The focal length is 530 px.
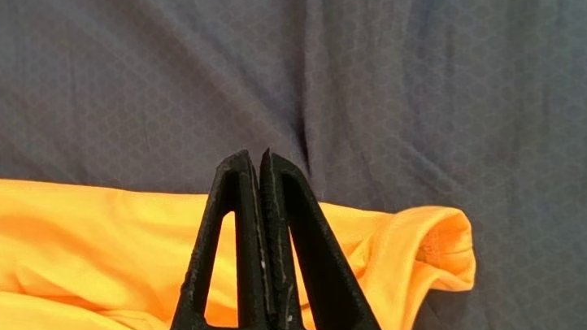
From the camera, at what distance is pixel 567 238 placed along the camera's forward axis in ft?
0.884

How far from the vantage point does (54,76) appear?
0.309 metres

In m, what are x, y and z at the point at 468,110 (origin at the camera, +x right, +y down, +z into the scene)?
(0.086, -0.027, 0.281)

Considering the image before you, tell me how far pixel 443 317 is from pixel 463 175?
0.230 ft

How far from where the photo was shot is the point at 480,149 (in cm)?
27.7

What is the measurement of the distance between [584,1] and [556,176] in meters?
0.087

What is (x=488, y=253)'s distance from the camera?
0.884 ft

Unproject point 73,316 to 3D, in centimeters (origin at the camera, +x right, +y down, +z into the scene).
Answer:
(-11.8, 8.2, 26.6)

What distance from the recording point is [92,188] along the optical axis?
290 mm

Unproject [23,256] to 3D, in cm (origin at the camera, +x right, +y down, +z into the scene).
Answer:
(-15.3, 5.2, 27.6)

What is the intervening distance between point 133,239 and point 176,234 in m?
0.024

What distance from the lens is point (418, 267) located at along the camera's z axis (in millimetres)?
253

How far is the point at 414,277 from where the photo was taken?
0.250 meters

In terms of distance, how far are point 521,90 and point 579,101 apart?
0.026 meters

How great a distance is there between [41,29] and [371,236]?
23.3 centimetres

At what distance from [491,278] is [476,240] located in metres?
0.019

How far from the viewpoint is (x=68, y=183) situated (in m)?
0.305

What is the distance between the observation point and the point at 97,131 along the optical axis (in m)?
0.304
